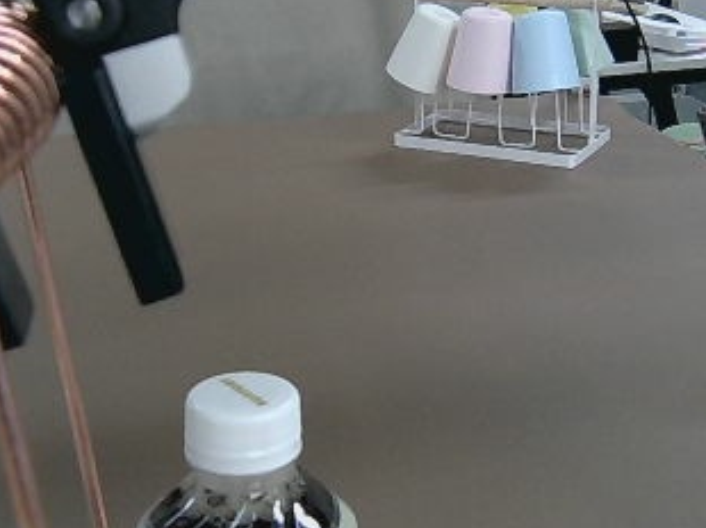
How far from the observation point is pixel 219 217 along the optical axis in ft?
3.45

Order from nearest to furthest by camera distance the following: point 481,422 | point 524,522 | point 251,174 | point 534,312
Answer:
1. point 524,522
2. point 481,422
3. point 534,312
4. point 251,174

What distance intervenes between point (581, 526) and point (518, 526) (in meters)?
0.03

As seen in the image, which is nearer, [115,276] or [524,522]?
[524,522]

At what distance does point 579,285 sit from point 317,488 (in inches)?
23.38

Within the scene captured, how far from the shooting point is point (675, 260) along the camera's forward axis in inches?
35.23

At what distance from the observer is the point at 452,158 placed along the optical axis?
120.5 centimetres

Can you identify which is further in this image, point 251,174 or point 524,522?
point 251,174

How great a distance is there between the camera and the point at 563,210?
3.362 ft

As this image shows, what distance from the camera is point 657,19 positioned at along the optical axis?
2450mm

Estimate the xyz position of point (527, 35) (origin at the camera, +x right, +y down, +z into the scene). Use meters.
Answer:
(0.187, -0.245, 1.120)

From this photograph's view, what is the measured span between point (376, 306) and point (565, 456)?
9.93 inches

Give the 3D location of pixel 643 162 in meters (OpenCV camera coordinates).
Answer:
(0.323, -0.113, 1.154)

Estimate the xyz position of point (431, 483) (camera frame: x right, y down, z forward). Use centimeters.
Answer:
(4.6, 12.7, 60.6)

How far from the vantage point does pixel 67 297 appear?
0.89 metres

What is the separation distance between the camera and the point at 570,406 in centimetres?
67.8

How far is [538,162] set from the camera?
116.8cm

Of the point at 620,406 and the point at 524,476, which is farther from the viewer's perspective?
the point at 620,406

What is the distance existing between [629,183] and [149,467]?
644mm

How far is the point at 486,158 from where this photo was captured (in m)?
1.20

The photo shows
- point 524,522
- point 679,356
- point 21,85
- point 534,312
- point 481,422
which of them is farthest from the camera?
point 534,312

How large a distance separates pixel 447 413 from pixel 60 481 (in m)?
0.24

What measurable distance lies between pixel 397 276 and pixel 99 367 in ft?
0.86
